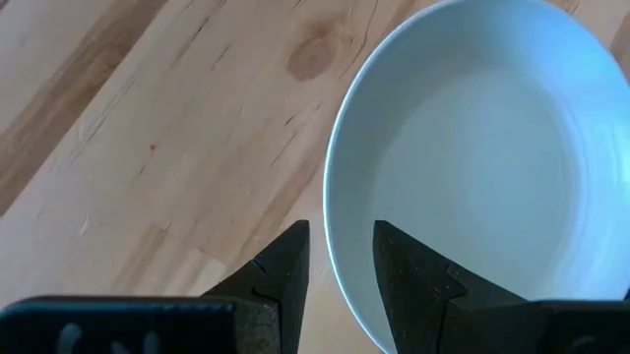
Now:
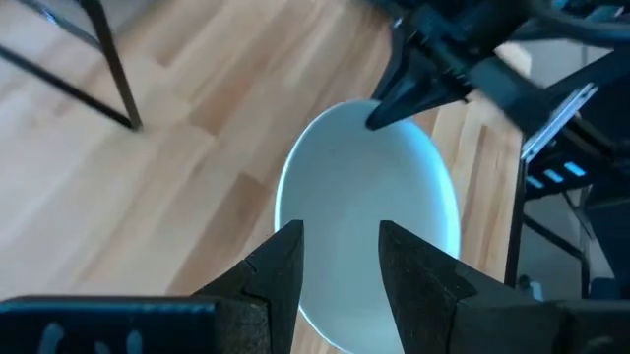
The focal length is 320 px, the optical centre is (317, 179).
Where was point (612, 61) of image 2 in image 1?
out of view
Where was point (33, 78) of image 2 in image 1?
out of view
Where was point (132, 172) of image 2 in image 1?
out of view
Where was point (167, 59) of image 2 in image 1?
out of view
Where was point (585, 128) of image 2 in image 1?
out of view
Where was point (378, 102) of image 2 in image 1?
moved
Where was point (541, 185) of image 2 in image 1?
out of view
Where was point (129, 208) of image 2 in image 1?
out of view
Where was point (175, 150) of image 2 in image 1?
out of view
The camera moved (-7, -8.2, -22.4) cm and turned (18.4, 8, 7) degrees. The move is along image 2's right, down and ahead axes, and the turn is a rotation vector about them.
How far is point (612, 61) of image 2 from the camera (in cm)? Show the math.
Match in image 1: out of view, so can't triangulate
Estimated depth ≈ 48.4 cm
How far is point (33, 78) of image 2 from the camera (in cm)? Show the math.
Match in image 1: out of view, so can't triangulate
Estimated depth ≈ 31.6 cm
